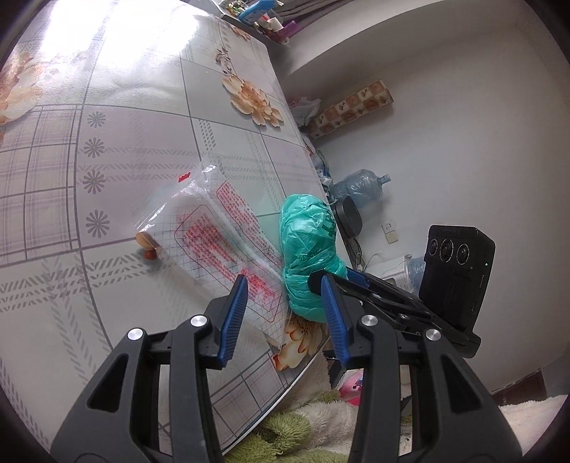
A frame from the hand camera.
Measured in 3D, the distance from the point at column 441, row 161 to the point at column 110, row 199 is 1.86 meters.
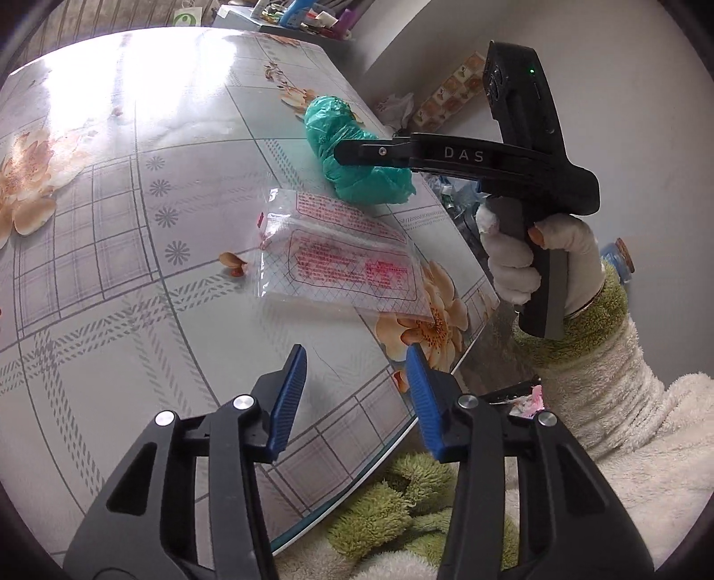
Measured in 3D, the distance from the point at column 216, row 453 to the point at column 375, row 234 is 0.19 meters.
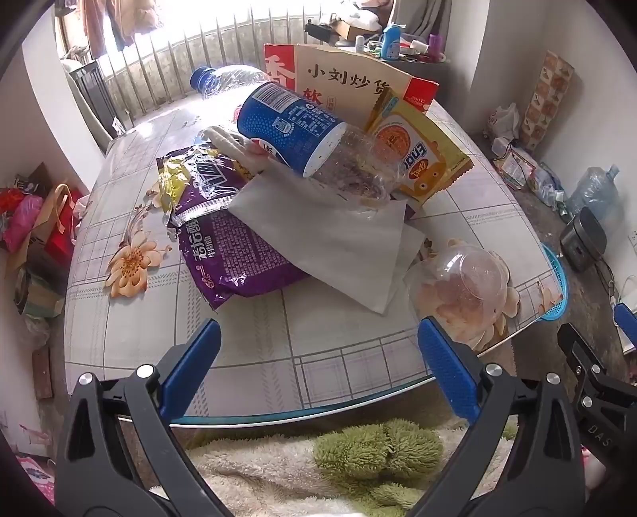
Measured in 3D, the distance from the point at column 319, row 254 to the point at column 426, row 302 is 0.10 meters.
